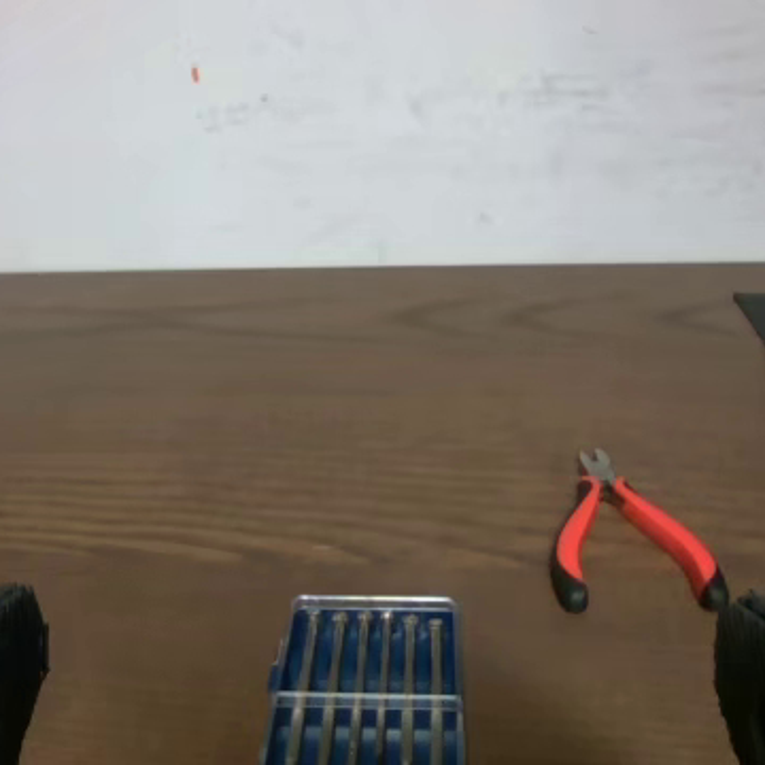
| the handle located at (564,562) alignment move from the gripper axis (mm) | right 80 and down 132 |
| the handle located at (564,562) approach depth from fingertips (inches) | 6.6 |
